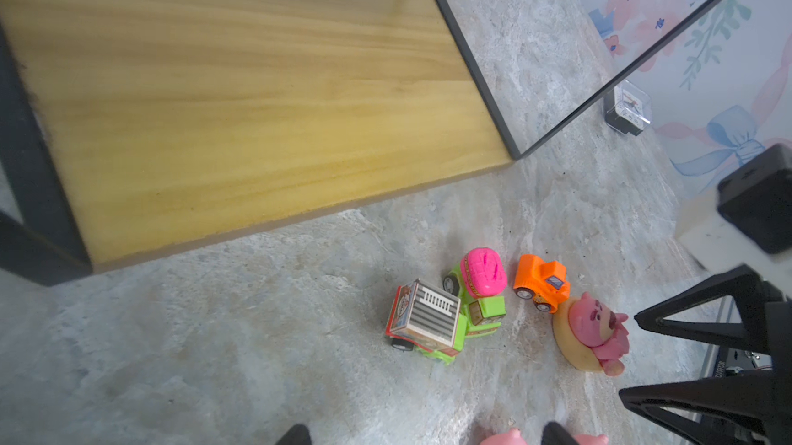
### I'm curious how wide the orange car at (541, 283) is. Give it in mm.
43 mm

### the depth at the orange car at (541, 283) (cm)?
23.1 cm

